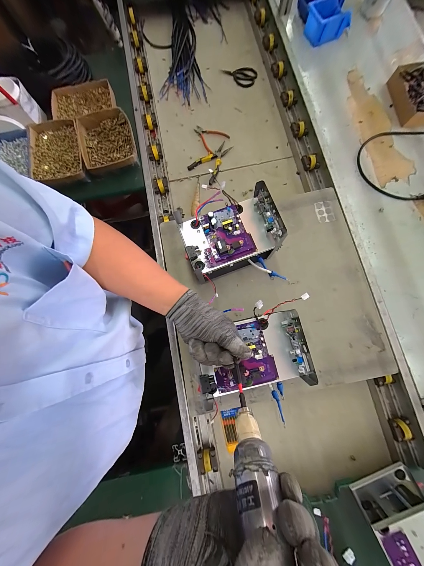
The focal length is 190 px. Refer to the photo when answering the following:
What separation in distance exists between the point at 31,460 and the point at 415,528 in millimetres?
759

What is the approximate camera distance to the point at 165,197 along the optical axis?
0.72m

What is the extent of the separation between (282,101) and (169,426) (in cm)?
149.1

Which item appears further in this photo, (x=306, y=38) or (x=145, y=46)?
(x=145, y=46)

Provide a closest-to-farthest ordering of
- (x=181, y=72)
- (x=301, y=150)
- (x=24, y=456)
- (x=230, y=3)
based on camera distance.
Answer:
(x=24, y=456)
(x=301, y=150)
(x=181, y=72)
(x=230, y=3)

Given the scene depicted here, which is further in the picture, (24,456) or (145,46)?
(145,46)

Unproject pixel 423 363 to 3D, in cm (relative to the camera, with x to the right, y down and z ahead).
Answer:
(59.6, 22.7, 54.7)

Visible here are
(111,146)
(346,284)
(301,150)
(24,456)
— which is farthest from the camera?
(301,150)

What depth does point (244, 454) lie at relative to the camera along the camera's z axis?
0.609ft

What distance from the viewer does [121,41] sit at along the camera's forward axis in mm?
789

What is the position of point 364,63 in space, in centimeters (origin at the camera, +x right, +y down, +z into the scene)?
(66.4, -95.8, 84.8)

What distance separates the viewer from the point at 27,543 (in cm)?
16.6

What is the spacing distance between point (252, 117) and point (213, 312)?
2.966ft

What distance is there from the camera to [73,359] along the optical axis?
0.725ft

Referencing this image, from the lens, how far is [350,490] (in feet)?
1.60

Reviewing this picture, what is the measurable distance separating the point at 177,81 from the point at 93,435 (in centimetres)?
123.6

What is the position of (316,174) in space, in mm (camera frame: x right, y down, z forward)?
(391, -408, 730)

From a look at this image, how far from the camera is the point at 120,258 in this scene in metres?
0.30

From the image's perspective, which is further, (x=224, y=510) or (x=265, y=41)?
(x=265, y=41)

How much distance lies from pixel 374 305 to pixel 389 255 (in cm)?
17.3

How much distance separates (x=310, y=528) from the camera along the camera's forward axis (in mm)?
142

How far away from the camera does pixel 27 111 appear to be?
0.65 metres

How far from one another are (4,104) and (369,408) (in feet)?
4.90
